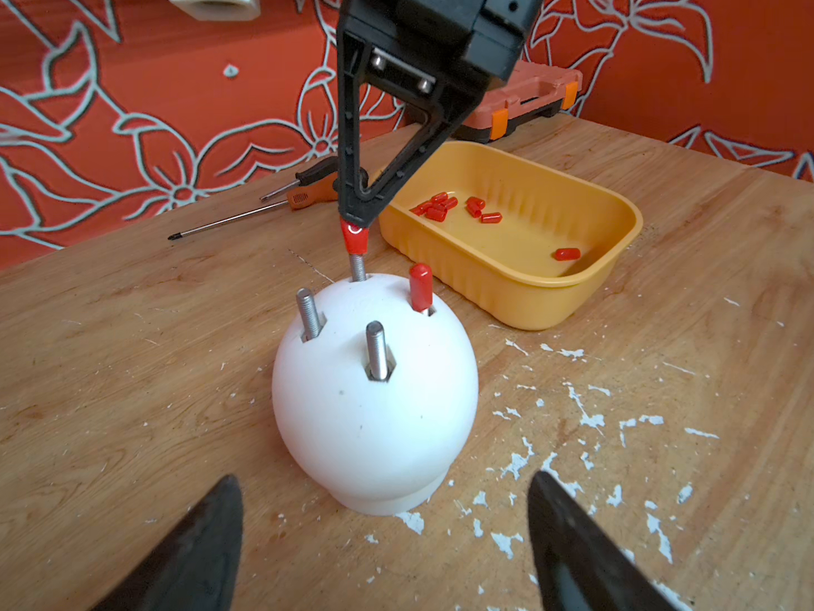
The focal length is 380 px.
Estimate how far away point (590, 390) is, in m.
0.279
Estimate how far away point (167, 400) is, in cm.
29.4
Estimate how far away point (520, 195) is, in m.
0.433
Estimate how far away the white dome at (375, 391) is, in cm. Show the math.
Real size ≈ 10.8 cm
Endpoints: (306, 472), (448, 307)
Size in the image = √((448 − 306)² + (472 − 307)²) = 218 px
Depth = focal length × real size ÷ size in the image = 380 × 10.8 ÷ 218 = 18.8 cm
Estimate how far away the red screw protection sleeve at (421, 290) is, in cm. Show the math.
Real size ≈ 2.4 cm
Endpoints: (420, 263), (422, 312)
Size in the image = √((422 − 420)² + (312 − 263)²) = 49 px
Depth = focal length × real size ÷ size in the image = 380 × 2.4 ÷ 49 = 18.6 cm
